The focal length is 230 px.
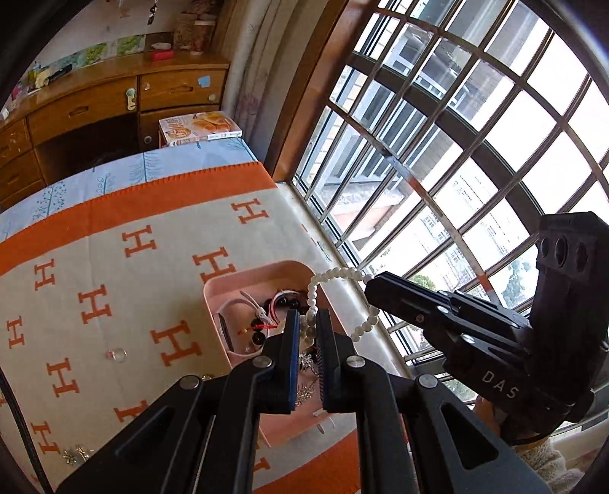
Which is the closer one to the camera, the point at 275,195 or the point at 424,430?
the point at 424,430

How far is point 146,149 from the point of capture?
2.356 ft

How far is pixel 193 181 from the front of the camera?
1.129 ft

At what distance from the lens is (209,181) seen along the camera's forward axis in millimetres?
355

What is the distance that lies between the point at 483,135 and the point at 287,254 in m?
0.474

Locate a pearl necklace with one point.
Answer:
(304, 329)

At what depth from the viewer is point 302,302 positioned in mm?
283

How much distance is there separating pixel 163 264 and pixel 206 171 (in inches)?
7.52

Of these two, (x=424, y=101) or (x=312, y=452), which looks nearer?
(x=312, y=452)

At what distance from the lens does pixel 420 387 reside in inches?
2.38

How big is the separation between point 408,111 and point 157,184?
59.4 cm

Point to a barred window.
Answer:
(456, 152)

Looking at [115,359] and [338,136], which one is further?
[338,136]

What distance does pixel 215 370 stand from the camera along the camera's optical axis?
219 millimetres

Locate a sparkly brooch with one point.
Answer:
[75,454]

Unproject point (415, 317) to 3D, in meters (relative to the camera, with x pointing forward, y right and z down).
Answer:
(0.114, 0.061, 0.032)

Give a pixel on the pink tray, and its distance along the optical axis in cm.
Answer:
[216,283], 23.6 cm

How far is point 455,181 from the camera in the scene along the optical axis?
428 mm

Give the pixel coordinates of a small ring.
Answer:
(115,354)

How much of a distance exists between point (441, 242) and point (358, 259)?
13.24 inches

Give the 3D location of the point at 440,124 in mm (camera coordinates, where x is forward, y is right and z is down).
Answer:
(413, 324, -313)

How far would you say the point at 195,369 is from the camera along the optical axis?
211 mm
